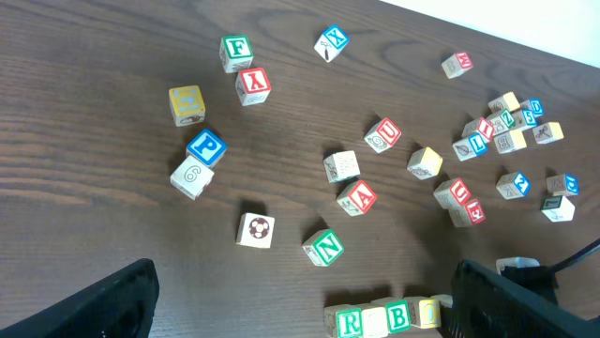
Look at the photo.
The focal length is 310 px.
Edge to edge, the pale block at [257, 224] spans 1.3 inches.
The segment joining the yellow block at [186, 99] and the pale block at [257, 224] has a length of 5.8 inches.
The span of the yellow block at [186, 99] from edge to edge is 1.2 inches.
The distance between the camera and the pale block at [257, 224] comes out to 12.0 inches.
